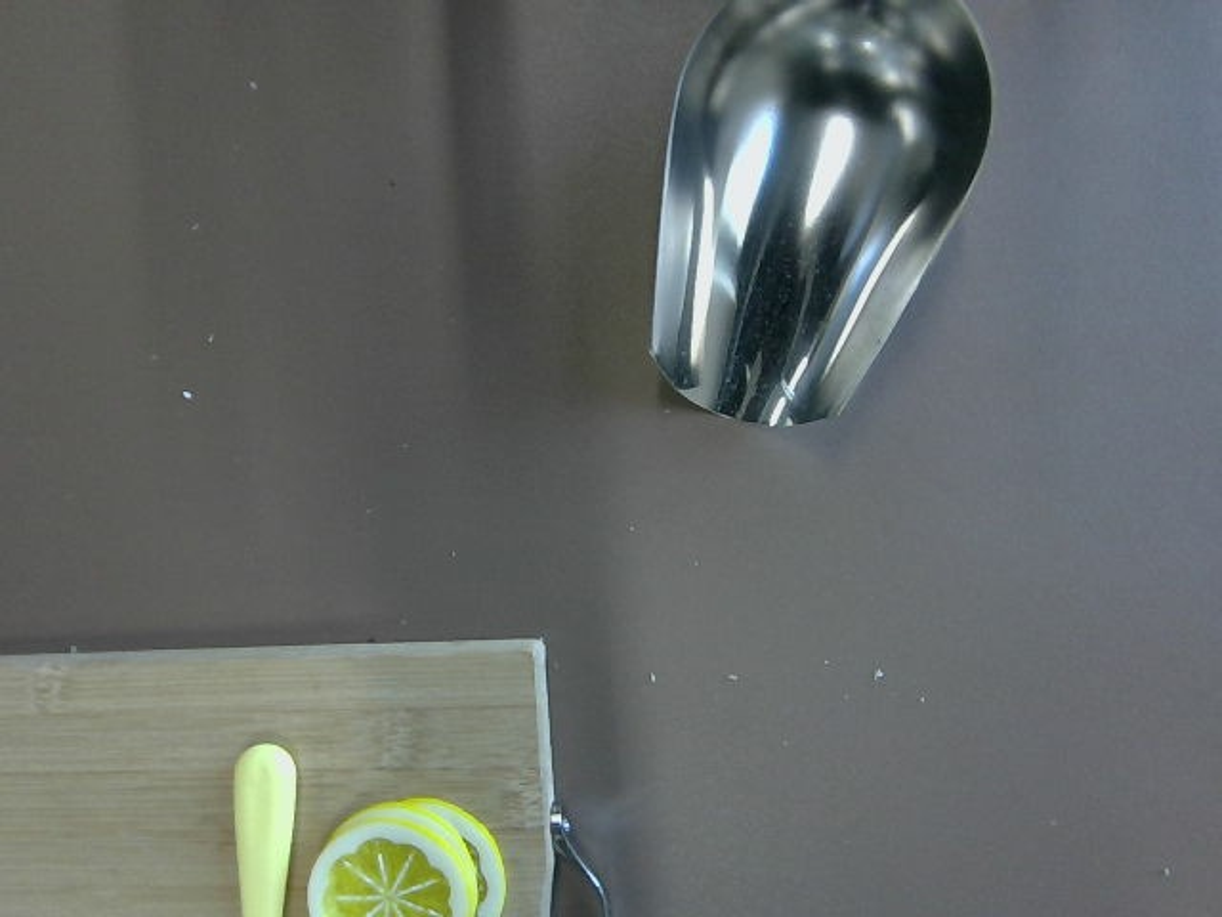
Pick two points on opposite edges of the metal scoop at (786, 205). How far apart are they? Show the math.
Real span ≈ 9.2 cm
Opposite edges: (663, 194), (954, 221)
Span in pixels = √((954 - 663)² + (221 - 194)²) = 292 px
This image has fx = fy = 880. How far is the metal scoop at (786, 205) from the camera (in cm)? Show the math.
Distance from the camera = focal length · real span / span in pixels = 880 · 9.2 / 292 = 27.7 cm
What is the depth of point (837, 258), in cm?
28.9
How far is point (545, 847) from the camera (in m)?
0.318
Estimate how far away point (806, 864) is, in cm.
32.4
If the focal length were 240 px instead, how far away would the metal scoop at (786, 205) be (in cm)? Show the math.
Distance from the camera = focal length · real span / span in pixels = 240 · 9.2 / 292 = 7.6 cm
